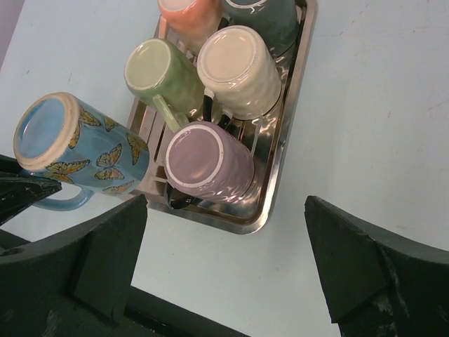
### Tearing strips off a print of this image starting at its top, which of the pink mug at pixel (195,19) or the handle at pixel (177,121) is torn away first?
the pink mug

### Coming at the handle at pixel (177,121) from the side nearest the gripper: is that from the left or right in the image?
right

